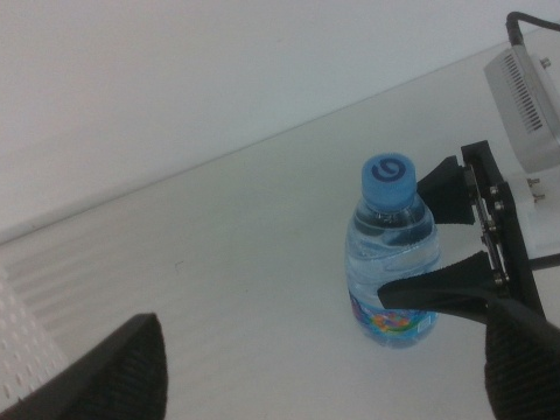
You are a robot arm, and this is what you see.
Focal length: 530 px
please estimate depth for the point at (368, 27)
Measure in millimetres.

Depth: 569 mm.

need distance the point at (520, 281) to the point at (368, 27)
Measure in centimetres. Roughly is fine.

Roughly 37 cm.

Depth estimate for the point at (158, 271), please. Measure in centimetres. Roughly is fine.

Depth: 51 cm.

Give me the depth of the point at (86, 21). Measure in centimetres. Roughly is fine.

Somewhere near 45 cm.

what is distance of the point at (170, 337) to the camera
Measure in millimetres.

I'd estimate 458 mm.

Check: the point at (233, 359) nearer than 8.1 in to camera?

Nope

